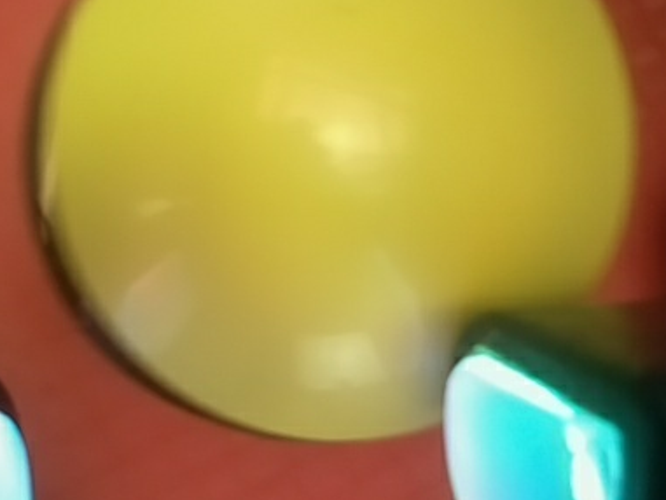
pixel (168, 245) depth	61 mm
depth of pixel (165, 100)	59 mm
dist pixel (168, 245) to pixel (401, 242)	25 mm
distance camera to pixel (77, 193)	60 mm
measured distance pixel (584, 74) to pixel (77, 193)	60 mm
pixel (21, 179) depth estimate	89 mm
